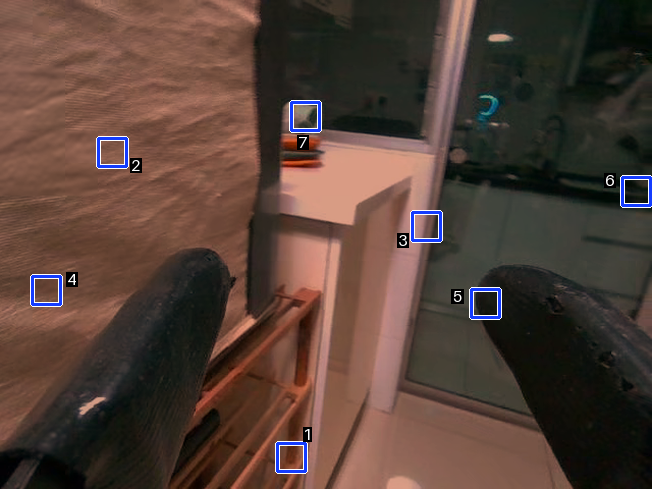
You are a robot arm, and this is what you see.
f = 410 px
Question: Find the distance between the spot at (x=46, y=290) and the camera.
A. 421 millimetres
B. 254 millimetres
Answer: B.

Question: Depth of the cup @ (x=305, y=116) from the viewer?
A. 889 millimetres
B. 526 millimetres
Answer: A.

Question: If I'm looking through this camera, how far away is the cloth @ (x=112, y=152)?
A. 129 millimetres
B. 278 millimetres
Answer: B.

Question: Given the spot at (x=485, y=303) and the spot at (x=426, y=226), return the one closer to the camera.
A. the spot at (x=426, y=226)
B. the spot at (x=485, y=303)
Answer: B.

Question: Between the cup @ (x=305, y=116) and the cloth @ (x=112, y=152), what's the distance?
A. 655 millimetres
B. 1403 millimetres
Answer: A.

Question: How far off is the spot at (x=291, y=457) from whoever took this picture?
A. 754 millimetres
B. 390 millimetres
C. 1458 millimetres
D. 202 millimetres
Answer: A.

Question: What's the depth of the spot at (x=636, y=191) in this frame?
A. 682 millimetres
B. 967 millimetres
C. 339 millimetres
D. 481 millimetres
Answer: B.

